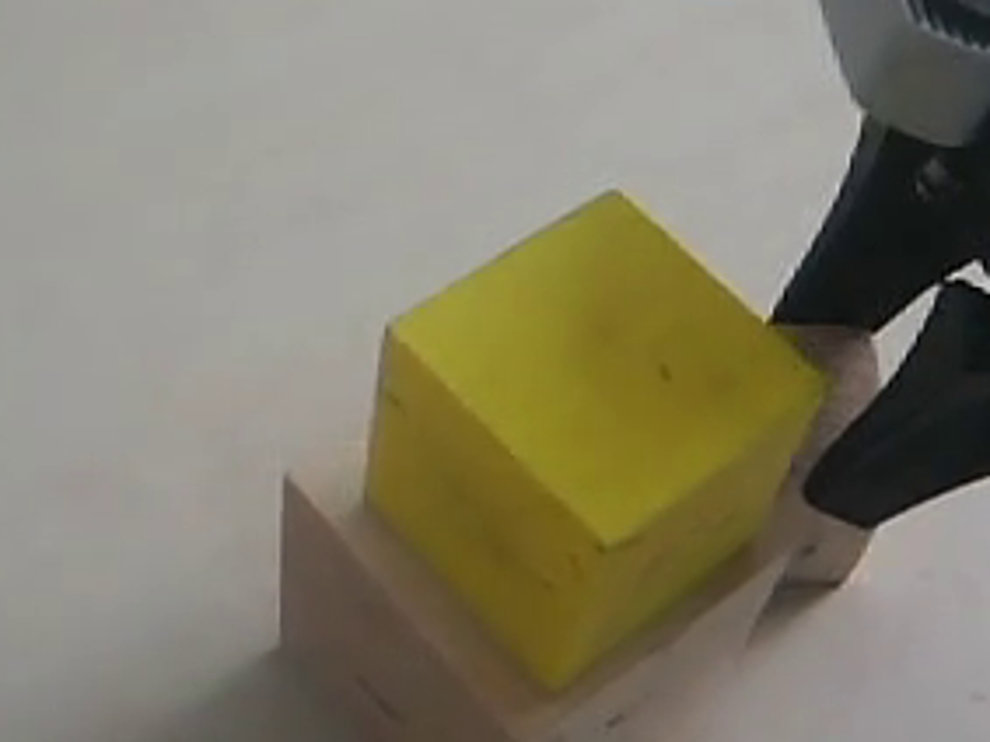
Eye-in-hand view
- At what distance from the camera does the yellow cube appear? [cm] Return JSON.
- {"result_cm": 30.8}
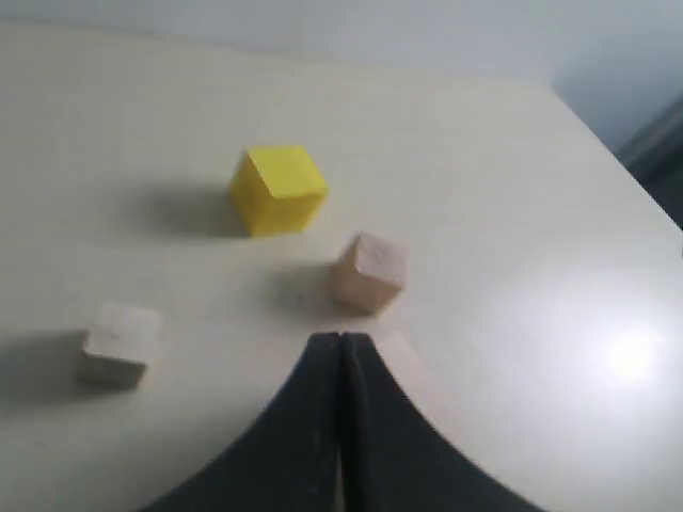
- At what distance from the camera does the wood block at pixel [117, 347] appear? [cm] Return JSON.
- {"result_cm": 32.0}
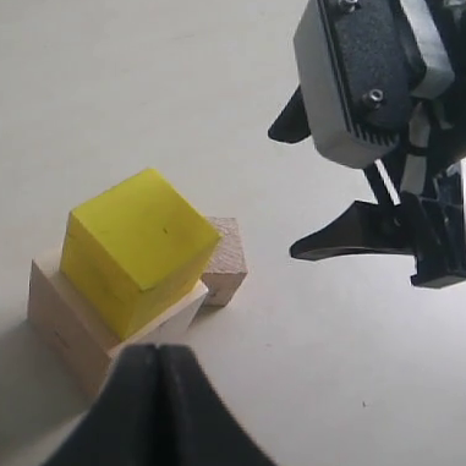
- At what distance from the camera does the small cube at pixel [225, 272] appear? [cm] Return JSON.
- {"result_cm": 42.5}
